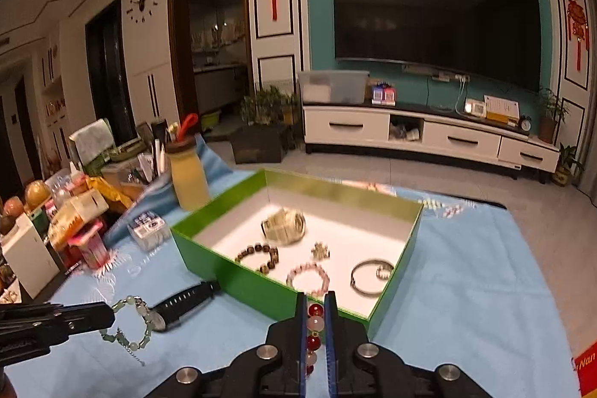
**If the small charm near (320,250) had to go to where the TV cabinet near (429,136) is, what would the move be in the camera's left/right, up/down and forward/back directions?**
76.8 cm right / 68.9 cm up / 126.7 cm forward

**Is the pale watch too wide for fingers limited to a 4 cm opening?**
yes

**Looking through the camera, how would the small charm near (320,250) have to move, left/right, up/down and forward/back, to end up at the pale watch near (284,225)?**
5.1 cm left / 3.5 cm up / 1.1 cm forward

